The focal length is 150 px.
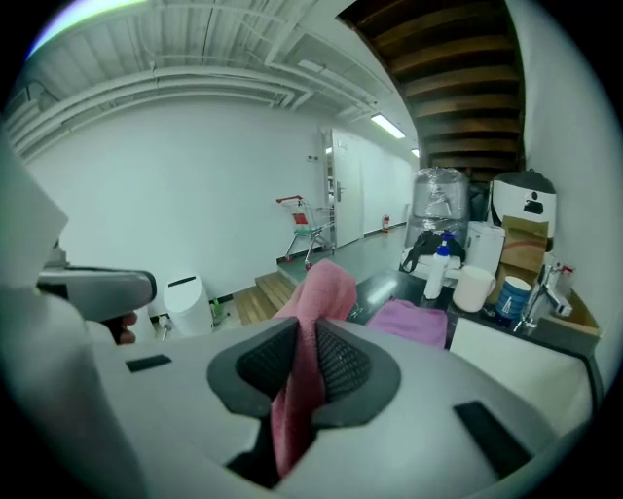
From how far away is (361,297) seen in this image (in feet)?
1.211

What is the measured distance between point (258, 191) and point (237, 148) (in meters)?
0.583

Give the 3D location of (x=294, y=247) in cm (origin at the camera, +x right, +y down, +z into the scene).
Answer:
(-22.3, 2.4, 215.3)

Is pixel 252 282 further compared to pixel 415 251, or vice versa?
pixel 252 282

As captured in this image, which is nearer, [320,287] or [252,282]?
[320,287]

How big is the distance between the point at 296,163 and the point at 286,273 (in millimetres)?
1525

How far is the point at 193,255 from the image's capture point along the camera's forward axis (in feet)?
4.594

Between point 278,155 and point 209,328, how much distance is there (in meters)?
2.192

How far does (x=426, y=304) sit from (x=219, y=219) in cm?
184.8

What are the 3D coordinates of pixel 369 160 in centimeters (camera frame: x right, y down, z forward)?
(129.7, -184.3, 279.0)

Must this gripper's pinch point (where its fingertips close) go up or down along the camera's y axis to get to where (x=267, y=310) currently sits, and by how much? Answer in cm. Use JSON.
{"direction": "down", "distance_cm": 64.0}

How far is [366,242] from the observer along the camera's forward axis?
279.8cm

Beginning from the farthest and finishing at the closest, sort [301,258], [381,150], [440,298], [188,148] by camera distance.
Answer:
1. [381,150]
2. [301,258]
3. [188,148]
4. [440,298]

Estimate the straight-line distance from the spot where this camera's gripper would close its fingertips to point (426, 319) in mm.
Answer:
309

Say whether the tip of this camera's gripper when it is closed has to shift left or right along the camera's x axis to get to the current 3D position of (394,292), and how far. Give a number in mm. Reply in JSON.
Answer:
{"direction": "right", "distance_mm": 246}

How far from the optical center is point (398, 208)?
392.6cm

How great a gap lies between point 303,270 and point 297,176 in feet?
4.272

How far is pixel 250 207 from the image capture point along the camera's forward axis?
1693 millimetres

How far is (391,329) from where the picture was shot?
23.3cm

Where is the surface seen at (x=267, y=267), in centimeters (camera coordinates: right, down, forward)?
(-58.6, 30.6, 197.6)

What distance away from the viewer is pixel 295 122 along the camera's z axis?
5.748 feet

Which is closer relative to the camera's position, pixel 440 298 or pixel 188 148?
pixel 440 298

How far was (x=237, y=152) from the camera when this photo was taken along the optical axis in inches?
57.15

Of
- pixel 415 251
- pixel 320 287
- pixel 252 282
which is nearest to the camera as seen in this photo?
pixel 320 287

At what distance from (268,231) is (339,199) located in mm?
1277

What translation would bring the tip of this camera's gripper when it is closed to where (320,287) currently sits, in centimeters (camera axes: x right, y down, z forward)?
(1.6, -2.0, 0.8)

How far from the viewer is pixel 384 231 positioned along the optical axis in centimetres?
349.0
